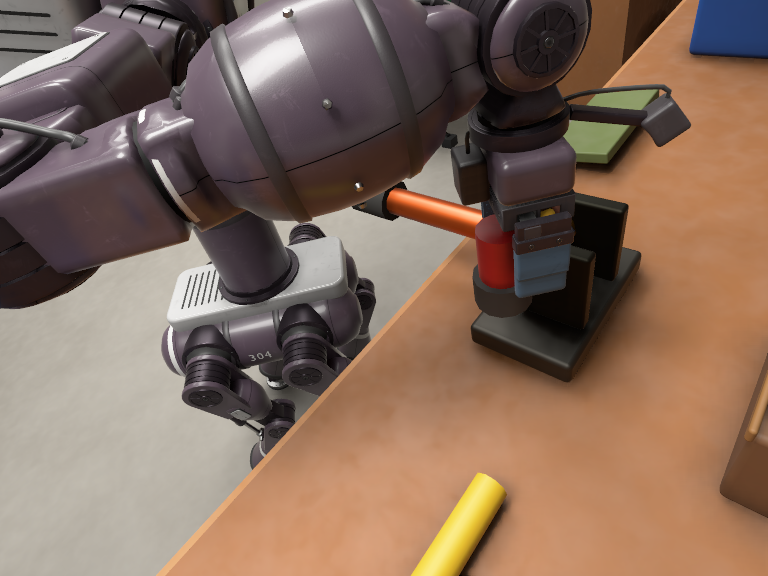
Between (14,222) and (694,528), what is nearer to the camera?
(14,222)

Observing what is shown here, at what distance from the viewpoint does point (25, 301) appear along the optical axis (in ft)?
1.04

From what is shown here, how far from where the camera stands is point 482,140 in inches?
13.56

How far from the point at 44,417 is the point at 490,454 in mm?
1919

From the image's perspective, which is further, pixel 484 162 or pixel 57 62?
pixel 57 62

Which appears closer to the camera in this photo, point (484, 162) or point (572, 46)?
point (572, 46)

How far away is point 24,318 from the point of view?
228.8 cm

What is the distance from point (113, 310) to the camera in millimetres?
2195

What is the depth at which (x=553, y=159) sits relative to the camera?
328 millimetres

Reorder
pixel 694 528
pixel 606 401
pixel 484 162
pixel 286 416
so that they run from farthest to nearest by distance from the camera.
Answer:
pixel 286 416 > pixel 606 401 > pixel 694 528 > pixel 484 162

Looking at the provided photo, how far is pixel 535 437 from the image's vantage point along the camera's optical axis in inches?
19.28

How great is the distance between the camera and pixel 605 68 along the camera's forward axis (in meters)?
2.40

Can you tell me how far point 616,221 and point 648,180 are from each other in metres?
0.28

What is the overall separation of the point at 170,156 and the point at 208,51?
0.06m

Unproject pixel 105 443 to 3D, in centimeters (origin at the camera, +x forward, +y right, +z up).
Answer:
(168.3, -93.7, -52.3)

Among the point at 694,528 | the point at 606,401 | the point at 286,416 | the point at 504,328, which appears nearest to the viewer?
the point at 694,528

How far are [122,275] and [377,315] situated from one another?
1335mm

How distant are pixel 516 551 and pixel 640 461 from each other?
14.1 centimetres

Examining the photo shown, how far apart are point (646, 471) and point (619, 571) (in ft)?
0.30

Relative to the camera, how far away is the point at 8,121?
0.29 m

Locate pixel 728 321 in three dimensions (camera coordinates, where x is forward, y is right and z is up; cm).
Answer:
(53.8, 37.1, -3.6)

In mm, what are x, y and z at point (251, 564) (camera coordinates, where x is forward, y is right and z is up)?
(459, -121, -253)

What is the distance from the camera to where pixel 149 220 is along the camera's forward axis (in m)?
0.29
